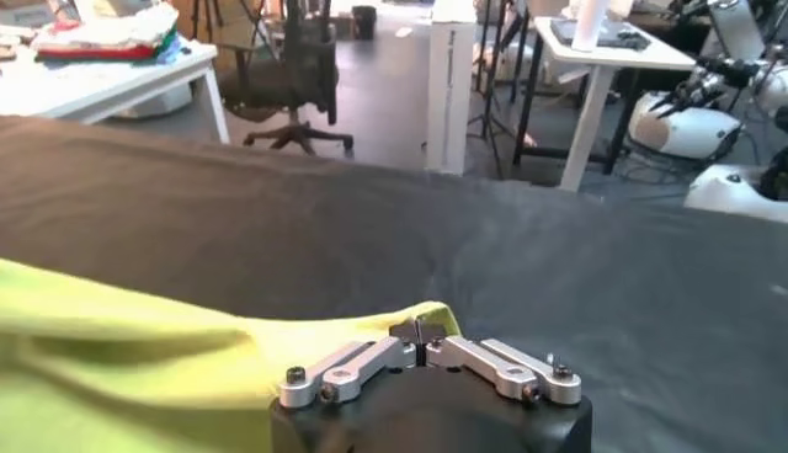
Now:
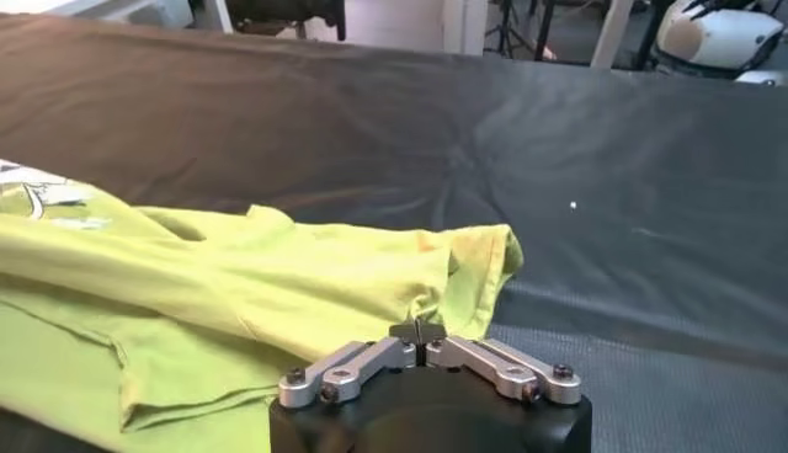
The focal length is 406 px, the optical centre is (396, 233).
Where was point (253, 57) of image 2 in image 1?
[234, 169]
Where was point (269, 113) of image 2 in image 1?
[243, 236]
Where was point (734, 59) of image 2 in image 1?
[700, 151]
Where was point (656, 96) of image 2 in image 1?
[631, 223]
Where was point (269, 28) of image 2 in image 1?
[262, 112]
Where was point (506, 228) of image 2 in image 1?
hidden
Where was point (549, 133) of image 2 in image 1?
[527, 265]
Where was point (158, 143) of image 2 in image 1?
[123, 269]
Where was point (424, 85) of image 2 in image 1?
[402, 206]
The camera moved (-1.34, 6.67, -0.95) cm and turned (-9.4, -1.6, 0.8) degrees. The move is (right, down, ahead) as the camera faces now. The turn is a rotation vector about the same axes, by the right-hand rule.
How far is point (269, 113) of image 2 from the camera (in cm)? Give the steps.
Match in image 1: (243, 236)
Lens distortion: small
Corrected for the turn = (243, 236) rotated by (9.4, 1.6, -0.8) degrees = (254, 171)
Parallax in y = 171 - 113 = 58 px
Pixels from centre = 171 - 233 = -62 px
Depth = (focal length · move down - pixels from centre · move ahead) / parallax = (406 · 6.67 - (-62) · (-0.95)) / 58 = (2708.02 - 58.9) / 58 = 2649.12 / 58 = 45.7 cm
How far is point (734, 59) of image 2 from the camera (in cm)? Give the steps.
Match in image 1: (700, 151)
Lens distortion: small
Corrected for the turn = (700, 151) rotated by (9.4, 1.6, -0.8) degrees = (732, 71)
Parallax in y = 71 - 59 = 12 px
Pixels from centre = 71 - 233 = -162 px
Depth = (focal length · move down - pixels from centre · move ahead) / parallax = (406 · 6.67 - (-162) · (-0.95)) / 12 = (2708.02 - 153.9) / 12 = 2554.12 / 12 = 212.8 cm
